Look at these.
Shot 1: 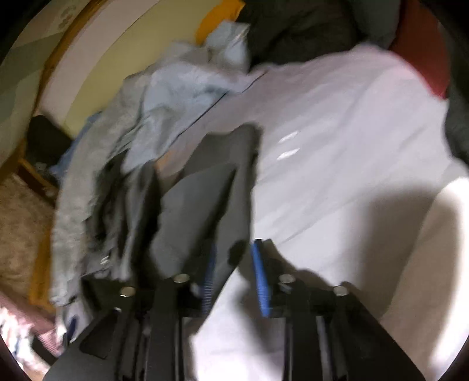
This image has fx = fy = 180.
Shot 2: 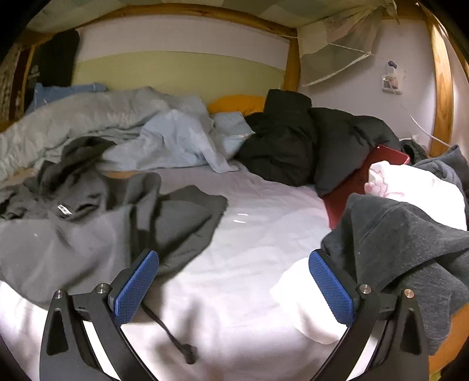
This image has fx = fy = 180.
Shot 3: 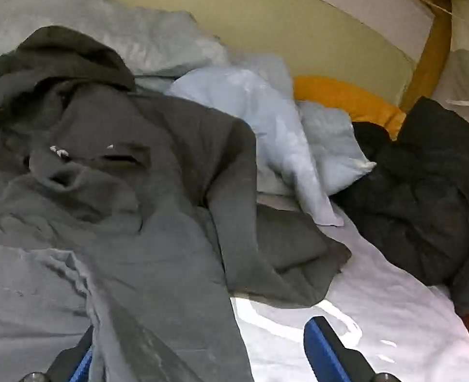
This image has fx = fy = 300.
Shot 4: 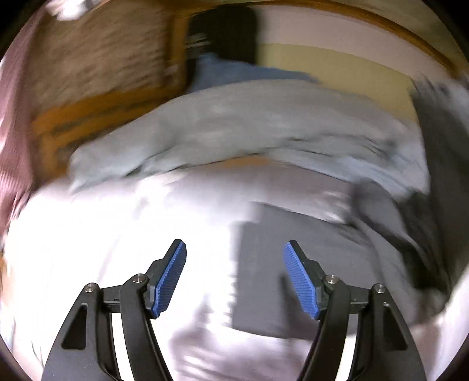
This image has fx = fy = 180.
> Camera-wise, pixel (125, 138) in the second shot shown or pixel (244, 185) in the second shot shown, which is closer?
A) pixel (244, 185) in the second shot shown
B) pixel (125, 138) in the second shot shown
A)
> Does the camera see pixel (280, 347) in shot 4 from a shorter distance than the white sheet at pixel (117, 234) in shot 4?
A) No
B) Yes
B)
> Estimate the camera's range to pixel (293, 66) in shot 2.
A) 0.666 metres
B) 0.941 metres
B)
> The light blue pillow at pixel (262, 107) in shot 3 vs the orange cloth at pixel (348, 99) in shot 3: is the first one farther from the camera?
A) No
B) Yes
A)
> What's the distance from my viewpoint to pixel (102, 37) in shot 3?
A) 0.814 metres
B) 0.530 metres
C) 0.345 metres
B)
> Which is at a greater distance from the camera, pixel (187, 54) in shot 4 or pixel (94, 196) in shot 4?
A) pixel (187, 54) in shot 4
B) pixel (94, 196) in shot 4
A)
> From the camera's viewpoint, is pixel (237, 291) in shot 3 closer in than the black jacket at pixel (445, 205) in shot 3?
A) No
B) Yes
B)
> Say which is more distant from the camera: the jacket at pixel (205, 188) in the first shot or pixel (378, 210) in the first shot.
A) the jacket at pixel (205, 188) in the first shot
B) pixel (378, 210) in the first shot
A)
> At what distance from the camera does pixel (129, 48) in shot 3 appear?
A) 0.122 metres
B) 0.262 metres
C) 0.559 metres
C)
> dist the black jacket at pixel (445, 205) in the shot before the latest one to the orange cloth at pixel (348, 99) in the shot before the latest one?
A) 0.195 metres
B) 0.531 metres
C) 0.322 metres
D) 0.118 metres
B)
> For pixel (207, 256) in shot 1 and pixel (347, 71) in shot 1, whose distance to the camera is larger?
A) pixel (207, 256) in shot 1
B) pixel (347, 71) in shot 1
B)
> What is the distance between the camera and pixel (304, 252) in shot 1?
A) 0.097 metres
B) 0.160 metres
A)
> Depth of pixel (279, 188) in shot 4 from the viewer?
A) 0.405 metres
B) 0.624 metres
A)
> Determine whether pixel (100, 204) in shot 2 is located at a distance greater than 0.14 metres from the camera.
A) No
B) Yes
B)
